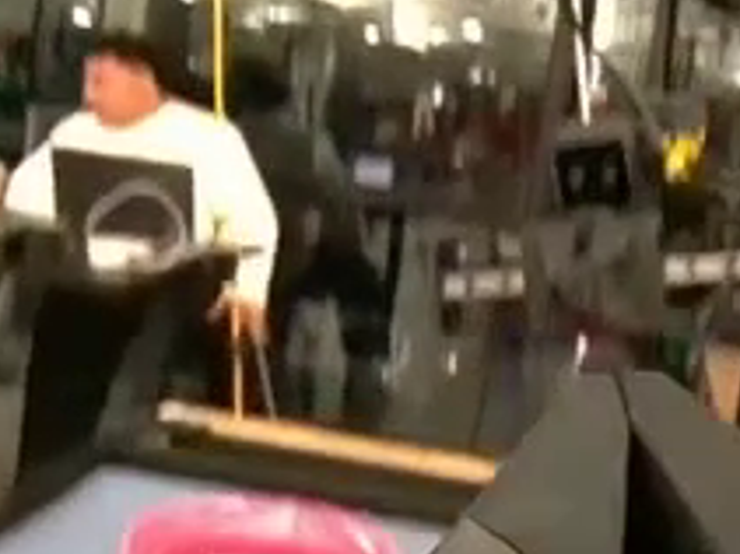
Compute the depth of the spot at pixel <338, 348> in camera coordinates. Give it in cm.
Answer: 371.1 cm
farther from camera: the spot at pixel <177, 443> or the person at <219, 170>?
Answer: the person at <219, 170>
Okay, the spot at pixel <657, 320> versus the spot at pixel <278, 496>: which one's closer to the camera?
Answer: the spot at pixel <657, 320>
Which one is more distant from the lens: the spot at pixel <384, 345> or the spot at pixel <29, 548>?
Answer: the spot at pixel <384, 345>
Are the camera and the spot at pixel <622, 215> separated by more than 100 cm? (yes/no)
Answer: no
